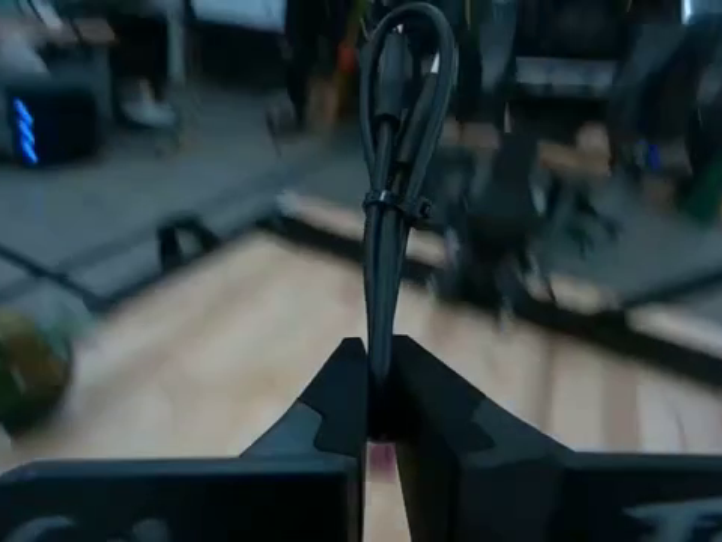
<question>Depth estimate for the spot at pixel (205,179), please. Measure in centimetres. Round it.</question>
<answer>331 cm</answer>
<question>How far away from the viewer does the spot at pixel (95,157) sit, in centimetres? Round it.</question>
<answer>332 cm</answer>
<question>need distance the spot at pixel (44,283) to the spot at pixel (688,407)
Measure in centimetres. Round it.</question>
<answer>220 cm</answer>
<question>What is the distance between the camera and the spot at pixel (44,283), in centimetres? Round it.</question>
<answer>196 cm</answer>
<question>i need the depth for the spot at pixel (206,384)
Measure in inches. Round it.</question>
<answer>19 in</answer>
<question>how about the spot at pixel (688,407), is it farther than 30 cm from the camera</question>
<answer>yes</answer>
